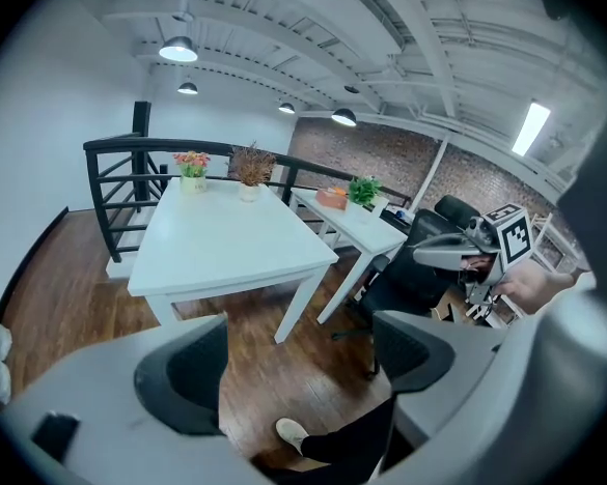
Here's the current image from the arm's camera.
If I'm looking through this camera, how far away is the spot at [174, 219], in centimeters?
44.7 cm
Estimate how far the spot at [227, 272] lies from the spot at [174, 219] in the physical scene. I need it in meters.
0.316 m
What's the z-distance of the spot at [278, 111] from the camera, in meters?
4.828 m
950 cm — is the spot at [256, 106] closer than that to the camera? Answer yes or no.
yes
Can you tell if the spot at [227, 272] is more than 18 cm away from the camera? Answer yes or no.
yes
